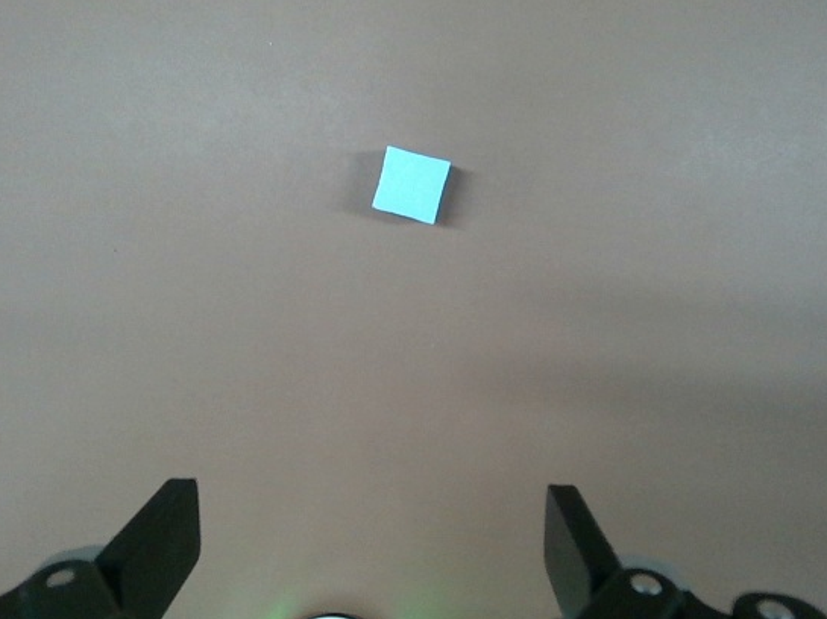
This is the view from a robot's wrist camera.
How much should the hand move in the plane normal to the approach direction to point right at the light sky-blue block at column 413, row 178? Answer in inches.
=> Shift 0.5in to the right and 5.3in up.
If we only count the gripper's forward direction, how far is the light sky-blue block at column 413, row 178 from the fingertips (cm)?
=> 38.7cm more.
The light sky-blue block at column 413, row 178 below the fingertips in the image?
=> No.
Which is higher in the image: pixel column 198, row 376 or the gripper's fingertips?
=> In the image, pixel column 198, row 376 appears higher than the gripper's fingertips.
